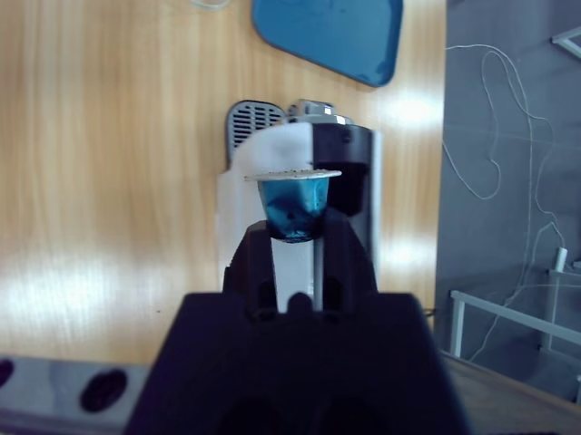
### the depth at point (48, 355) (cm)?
29.2 cm

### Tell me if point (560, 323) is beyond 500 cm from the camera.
no

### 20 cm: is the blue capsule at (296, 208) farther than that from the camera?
no

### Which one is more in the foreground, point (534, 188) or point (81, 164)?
point (81, 164)

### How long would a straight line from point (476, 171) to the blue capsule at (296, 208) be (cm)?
200.9 cm

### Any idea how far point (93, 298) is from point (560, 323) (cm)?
358.4 cm

